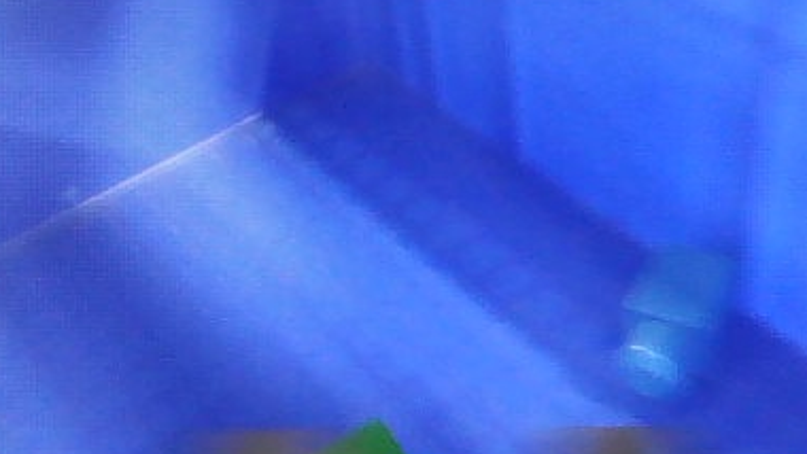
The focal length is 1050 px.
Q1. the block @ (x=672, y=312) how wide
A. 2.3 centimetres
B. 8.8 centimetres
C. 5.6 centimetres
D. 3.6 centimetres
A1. D

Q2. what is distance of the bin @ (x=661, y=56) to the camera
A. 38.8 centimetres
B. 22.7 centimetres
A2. A

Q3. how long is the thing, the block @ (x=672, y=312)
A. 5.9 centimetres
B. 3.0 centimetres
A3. A

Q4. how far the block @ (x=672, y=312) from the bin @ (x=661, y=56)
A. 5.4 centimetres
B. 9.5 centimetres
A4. B

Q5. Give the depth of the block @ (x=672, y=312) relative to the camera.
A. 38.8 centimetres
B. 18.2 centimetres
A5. A

